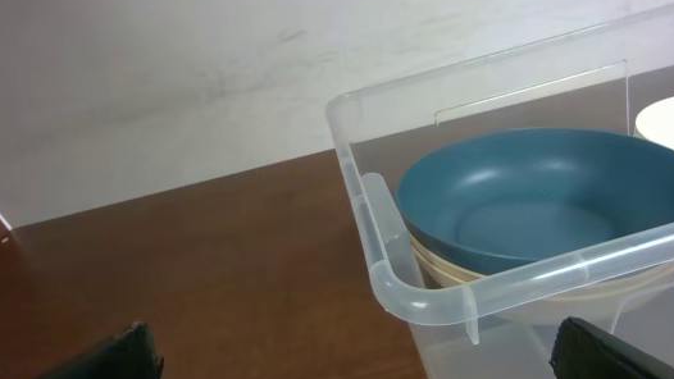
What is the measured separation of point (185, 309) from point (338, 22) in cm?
39.2

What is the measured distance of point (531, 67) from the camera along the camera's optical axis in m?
0.377

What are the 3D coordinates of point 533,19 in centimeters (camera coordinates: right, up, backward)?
(26.5, 22.8, -54.5)

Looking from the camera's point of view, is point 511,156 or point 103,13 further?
point 103,13

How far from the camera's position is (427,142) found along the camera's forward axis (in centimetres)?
40.5

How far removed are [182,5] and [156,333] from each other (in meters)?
0.399

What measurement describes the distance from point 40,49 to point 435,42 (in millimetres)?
522

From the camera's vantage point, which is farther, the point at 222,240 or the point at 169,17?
the point at 169,17

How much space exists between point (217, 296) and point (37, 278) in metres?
0.279

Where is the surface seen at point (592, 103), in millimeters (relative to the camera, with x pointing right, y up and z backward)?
(255, 86, -400)

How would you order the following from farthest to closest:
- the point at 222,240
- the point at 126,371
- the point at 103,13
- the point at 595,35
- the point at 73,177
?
the point at 73,177, the point at 103,13, the point at 222,240, the point at 595,35, the point at 126,371

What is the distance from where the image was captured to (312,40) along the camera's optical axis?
0.558 meters

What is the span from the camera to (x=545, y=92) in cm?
39.2

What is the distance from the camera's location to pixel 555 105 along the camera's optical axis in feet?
1.305

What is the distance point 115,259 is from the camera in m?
0.509

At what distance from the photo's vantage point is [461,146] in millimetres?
374

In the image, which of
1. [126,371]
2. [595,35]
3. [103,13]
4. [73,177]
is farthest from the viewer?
[73,177]

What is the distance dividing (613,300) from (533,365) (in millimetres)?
98

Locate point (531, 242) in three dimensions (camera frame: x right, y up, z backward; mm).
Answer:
(149, -41, -311)

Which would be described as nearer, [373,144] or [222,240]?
[373,144]

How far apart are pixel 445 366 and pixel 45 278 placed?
488 mm

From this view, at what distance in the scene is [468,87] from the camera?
1.254ft

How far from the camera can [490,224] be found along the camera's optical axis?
34.1cm
